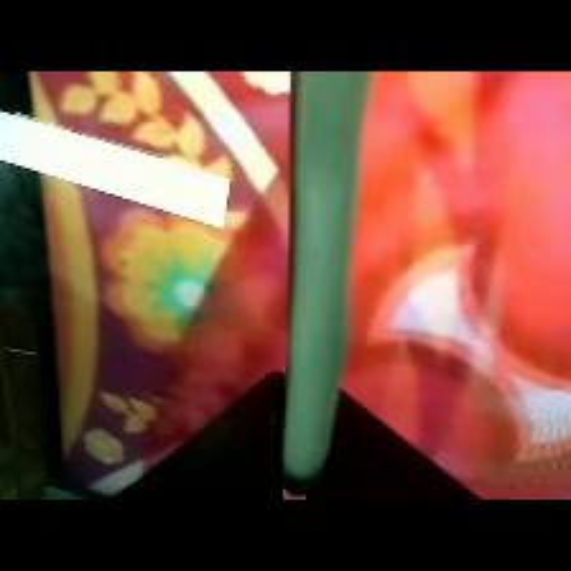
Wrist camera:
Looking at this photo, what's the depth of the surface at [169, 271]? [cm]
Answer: 18.8cm
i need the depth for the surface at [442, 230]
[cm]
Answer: 16.1cm
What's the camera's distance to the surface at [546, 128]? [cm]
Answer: 14.4cm
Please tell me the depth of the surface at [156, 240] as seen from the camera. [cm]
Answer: 18.5cm
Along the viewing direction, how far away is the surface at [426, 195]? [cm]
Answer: 15.8cm
